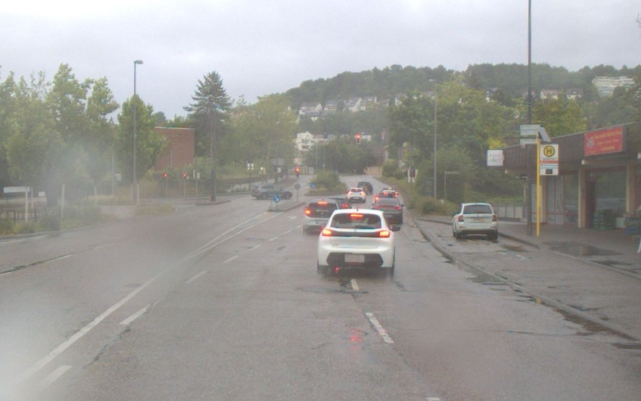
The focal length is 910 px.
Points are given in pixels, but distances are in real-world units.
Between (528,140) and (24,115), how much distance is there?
69.8 ft

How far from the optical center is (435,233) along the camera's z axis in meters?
41.4

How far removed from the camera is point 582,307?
14.7 meters

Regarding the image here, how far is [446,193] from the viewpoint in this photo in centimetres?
7453

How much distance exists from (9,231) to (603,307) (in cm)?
2530

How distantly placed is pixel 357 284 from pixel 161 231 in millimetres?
21925

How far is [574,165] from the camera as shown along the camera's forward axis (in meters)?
44.3

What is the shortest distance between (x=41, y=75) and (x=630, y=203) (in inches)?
1010

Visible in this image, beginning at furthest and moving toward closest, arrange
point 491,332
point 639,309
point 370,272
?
point 370,272 > point 639,309 > point 491,332

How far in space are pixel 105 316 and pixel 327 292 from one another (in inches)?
199

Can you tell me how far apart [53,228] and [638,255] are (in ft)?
74.6

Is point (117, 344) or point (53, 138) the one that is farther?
point (53, 138)

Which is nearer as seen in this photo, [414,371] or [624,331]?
[414,371]

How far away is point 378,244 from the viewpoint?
19.3 metres

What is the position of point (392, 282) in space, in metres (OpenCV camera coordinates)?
(1.45, 1.56, 18.34)

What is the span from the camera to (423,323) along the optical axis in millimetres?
12043

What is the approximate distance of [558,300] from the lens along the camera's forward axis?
1567cm

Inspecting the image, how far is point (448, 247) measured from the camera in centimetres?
3115

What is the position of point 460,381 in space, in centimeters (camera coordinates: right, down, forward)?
(126, 155, 827)

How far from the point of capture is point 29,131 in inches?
1514

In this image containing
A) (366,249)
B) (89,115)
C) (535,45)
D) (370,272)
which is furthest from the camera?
(89,115)

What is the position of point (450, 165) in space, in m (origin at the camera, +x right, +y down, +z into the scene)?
(10.43, -2.66, 74.04)

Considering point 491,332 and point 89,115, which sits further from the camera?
point 89,115
